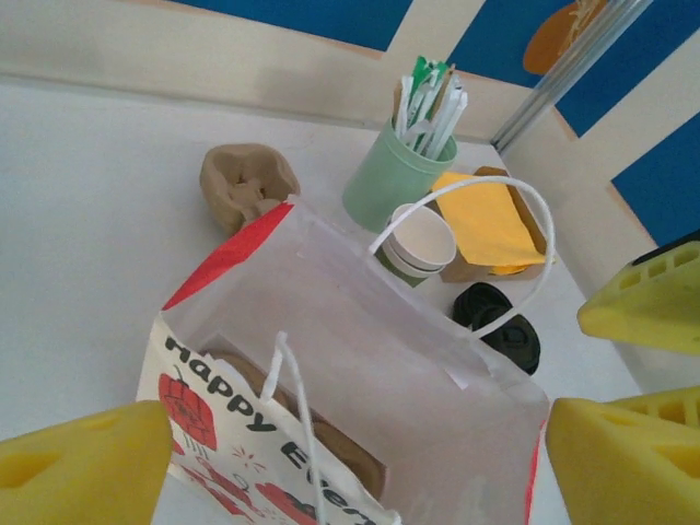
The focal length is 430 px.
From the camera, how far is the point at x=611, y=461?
Roughly 6.9 cm.
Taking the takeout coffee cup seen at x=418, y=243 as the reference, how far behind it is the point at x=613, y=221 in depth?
31.5 cm.
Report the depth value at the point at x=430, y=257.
Approximately 49.0 cm.
